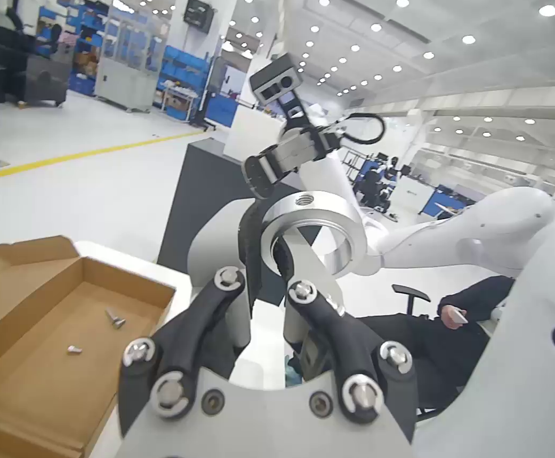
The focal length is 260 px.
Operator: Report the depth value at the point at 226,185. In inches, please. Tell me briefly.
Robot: The point at 226,185 appears at a camera distance of 46.7 inches.
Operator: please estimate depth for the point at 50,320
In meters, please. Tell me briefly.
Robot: In this image, the depth of the point at 50,320 is roughly 0.442 meters.
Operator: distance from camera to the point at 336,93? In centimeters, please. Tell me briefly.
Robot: From where the picture was taken, the point at 336,93 is about 698.2 centimeters away.
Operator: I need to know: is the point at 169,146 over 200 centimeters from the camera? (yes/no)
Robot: yes
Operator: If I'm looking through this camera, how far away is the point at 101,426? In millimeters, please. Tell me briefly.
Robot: Measured from the camera, the point at 101,426 is 307 millimeters away.
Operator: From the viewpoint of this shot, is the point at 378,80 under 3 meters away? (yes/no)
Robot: no
